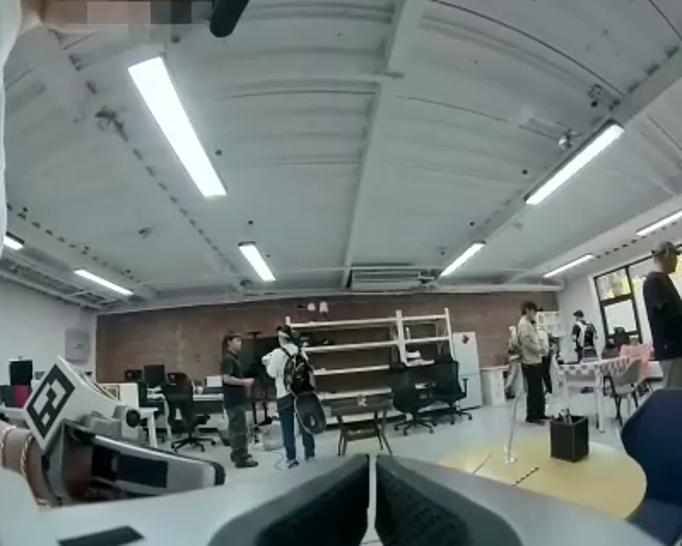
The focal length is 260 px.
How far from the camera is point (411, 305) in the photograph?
5.19 m

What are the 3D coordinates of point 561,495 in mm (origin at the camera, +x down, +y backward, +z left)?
(486, -321, -504)

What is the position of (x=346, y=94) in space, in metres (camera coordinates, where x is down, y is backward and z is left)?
(-1.365, -1.867, -0.013)

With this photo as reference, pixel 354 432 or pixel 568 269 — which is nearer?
pixel 354 432

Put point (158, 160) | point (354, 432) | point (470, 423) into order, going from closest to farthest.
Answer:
point (158, 160), point (354, 432), point (470, 423)

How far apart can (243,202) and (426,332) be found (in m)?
4.00

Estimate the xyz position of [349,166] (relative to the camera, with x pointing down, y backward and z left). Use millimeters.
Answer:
(-1079, -2624, -73)

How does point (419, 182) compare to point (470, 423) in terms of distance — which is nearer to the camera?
point (419, 182)

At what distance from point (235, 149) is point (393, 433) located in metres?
4.13

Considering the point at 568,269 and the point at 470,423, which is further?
the point at 568,269

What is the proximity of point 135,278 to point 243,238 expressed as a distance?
275.5cm

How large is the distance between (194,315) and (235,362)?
2876mm

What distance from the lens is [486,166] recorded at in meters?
2.55

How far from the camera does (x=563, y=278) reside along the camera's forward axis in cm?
485.9

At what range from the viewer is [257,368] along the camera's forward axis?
15.135 feet

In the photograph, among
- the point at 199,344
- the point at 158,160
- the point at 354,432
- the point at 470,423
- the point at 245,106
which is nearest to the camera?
the point at 245,106

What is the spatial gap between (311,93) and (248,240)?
2.46 m

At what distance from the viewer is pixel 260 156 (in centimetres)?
239.7

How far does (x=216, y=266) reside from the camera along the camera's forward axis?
13.969 feet

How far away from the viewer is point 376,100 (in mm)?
1757

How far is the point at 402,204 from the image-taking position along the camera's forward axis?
129.05 inches

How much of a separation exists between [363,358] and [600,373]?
12.659 feet

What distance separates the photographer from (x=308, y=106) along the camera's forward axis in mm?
1952
